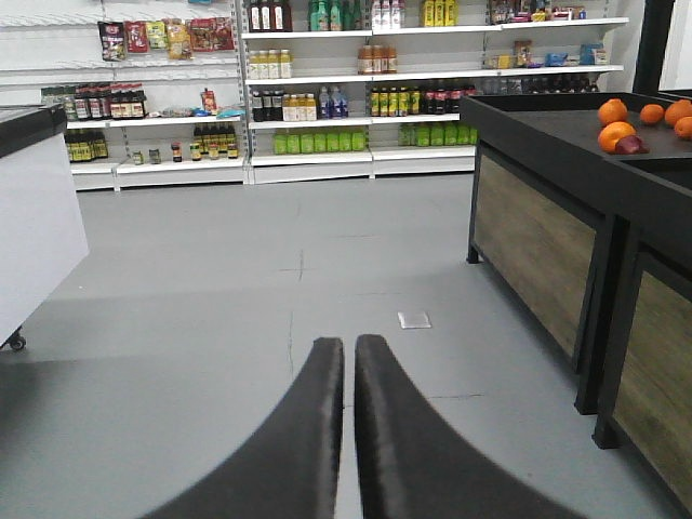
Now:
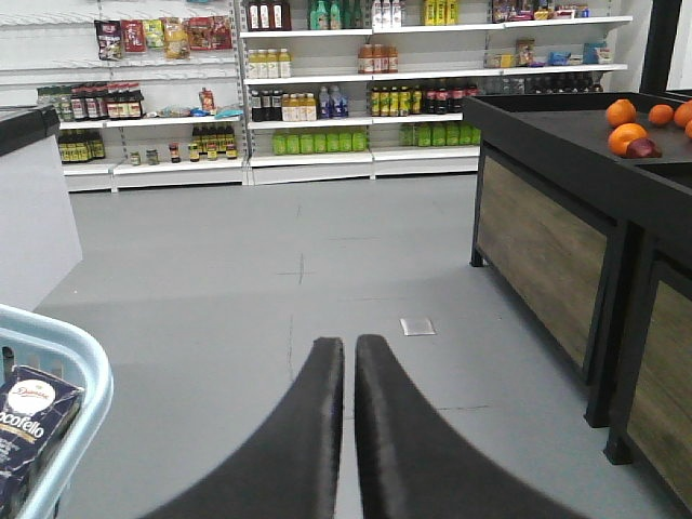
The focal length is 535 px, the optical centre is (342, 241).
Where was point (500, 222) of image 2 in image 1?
[495, 218]
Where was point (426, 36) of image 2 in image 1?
[425, 37]
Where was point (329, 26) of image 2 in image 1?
[329, 27]
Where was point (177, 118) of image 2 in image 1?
[179, 118]
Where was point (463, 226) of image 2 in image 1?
[460, 224]
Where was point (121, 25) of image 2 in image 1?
[124, 26]
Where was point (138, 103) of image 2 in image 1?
[141, 103]
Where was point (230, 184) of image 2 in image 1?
[232, 183]
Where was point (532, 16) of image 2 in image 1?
[529, 18]
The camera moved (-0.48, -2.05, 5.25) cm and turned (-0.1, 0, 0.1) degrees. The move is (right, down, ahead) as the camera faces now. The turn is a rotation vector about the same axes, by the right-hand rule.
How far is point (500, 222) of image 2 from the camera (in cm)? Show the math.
Match in image 1: (495, 218)
Lens distortion: small
Without the rotation = (495, 218) rotated by (0.1, 0, -0.1) degrees = (495, 217)
Parallax in x = 495 − 500 = -5 px, too small to triangulate
Depth by eye ≈ 210.0 cm
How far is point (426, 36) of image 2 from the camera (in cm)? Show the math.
Match in image 1: (425, 37)
Lens distortion: small
Without the rotation = (425, 37) rotated by (0.1, 0, -0.1) degrees = (425, 36)
Parallax in x = 425 − 426 = -1 px, too small to triangulate
Depth by eye ≈ 399.3 cm
